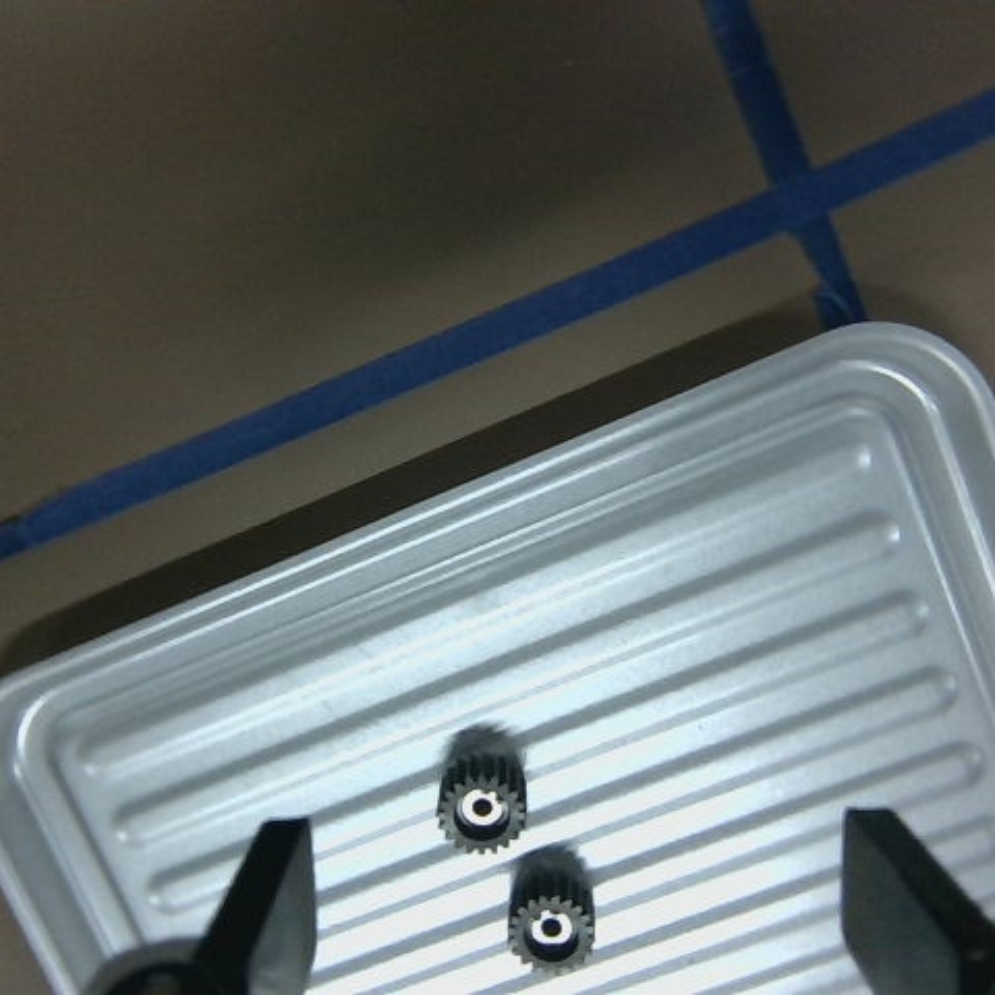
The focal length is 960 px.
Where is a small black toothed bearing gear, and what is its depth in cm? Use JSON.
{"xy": [481, 797], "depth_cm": 23.6}
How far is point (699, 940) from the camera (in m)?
0.246
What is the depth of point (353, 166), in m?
0.223
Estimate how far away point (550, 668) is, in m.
0.237
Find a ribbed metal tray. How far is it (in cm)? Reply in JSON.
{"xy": [761, 606], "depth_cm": 23.2}
